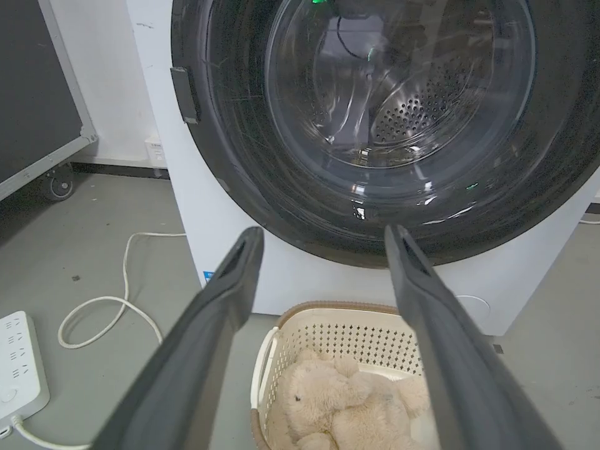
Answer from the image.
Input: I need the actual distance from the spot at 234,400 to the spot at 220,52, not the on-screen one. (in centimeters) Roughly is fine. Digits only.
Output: 53
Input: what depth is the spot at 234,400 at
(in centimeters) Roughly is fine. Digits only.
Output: 54
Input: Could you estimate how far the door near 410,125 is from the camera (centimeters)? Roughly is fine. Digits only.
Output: 40
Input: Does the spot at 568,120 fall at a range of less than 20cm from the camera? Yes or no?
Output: no
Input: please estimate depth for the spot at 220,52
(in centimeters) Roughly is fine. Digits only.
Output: 34
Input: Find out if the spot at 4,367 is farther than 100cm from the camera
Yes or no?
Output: no
